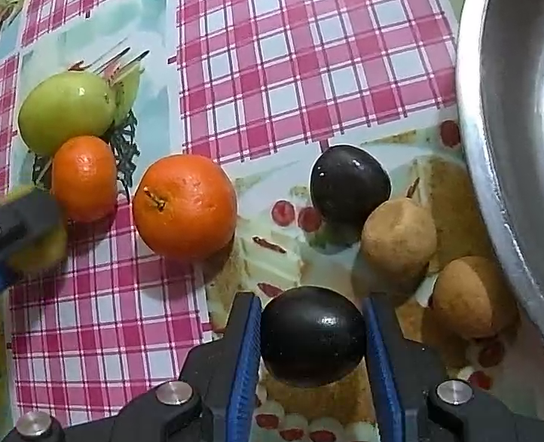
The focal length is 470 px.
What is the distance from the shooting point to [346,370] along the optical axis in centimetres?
11.5

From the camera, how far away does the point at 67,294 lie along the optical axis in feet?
0.683

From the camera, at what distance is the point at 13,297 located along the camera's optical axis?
22.3 centimetres

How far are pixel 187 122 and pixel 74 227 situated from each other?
77 mm

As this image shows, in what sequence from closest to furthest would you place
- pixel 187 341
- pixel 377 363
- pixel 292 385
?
pixel 377 363 < pixel 292 385 < pixel 187 341

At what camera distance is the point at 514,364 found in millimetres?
136

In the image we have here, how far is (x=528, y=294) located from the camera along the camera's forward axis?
111 millimetres

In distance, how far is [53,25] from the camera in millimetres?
254

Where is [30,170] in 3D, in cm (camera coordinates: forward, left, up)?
(23.6, 13.7, 2.6)

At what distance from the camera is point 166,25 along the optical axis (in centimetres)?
21.8

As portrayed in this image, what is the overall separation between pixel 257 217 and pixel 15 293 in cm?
14.7

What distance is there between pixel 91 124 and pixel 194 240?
8.2cm

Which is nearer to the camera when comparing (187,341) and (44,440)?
(44,440)

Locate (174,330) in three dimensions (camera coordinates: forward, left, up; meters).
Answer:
(0.184, 0.040, -0.045)

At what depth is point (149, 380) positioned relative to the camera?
184 millimetres

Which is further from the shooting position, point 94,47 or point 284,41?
point 94,47

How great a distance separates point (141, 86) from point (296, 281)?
0.405 ft

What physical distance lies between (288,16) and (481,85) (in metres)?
0.101

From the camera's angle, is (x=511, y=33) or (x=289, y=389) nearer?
(x=511, y=33)

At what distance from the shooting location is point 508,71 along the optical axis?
0.450 ft

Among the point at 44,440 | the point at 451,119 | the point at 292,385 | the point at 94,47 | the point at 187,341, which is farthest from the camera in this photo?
the point at 94,47

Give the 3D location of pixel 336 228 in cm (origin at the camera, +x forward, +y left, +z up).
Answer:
(16.8, -2.3, -0.3)

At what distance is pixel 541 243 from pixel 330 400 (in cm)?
9.0
